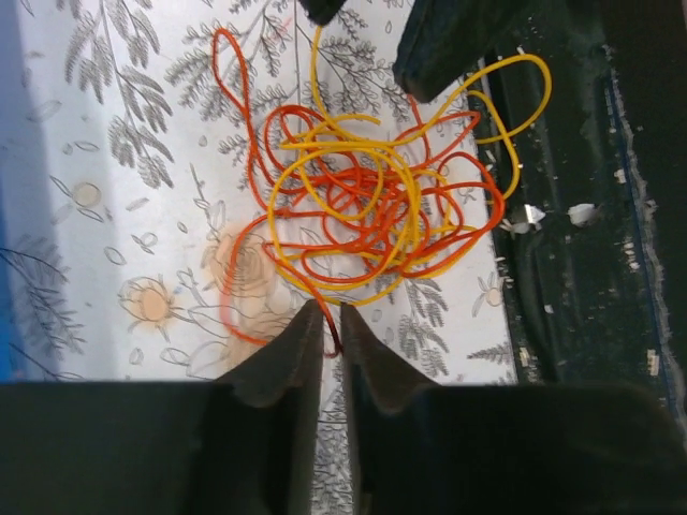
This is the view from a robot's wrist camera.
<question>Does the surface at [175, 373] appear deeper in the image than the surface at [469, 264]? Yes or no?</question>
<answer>No.</answer>
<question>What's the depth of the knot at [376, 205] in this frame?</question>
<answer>0.178 m.</answer>
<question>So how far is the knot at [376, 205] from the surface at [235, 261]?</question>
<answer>0.063 m.</answer>
